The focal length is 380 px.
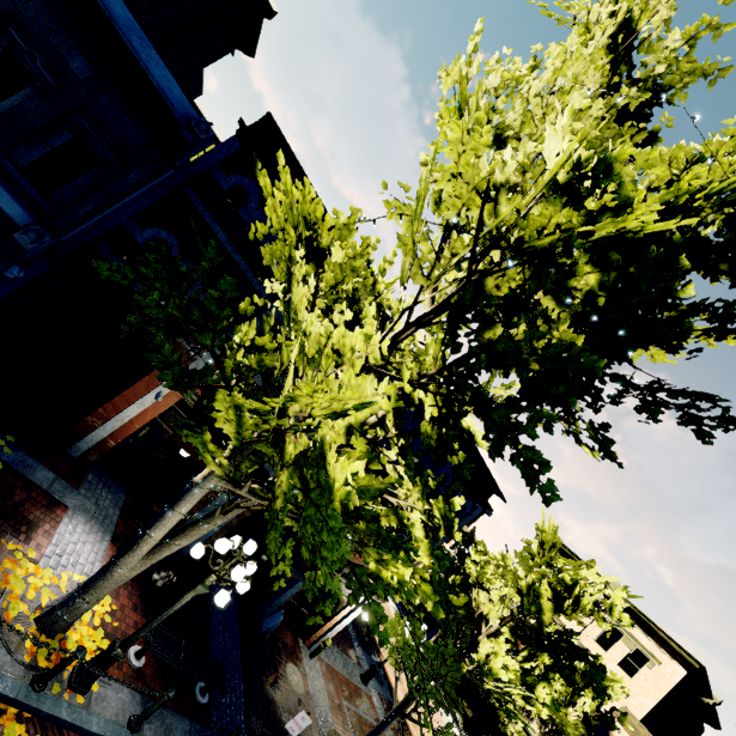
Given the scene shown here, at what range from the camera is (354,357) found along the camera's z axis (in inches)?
183

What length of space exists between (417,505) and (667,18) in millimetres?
10020

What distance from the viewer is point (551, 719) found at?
22400 mm

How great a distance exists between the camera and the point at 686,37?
589 cm

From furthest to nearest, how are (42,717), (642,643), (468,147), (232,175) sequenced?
(642,643) → (232,175) → (42,717) → (468,147)

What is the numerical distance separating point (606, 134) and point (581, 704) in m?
28.9

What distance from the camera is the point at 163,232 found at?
9560 mm

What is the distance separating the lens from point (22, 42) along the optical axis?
696 cm

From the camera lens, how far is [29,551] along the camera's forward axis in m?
7.36

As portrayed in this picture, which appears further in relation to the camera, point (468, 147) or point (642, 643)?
point (642, 643)

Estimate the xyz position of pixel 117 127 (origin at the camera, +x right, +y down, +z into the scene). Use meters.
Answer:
(-5.21, -5.01, 7.82)

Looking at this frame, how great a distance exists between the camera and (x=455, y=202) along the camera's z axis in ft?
17.8

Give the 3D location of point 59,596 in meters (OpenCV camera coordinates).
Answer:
(-5.70, 4.20, 7.03)

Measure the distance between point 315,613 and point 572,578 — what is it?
30.4ft

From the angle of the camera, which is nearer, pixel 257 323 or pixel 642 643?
pixel 257 323

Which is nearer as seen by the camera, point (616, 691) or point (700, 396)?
point (700, 396)

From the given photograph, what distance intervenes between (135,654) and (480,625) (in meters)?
10.9

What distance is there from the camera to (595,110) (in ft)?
19.7

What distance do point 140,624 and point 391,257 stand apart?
9.85 meters

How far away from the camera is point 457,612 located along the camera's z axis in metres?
12.1

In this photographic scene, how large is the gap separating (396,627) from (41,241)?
14.2 meters

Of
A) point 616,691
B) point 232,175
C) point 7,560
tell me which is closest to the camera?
point 7,560

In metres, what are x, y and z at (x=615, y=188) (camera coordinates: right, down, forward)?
(3.06, -2.23, 4.76)
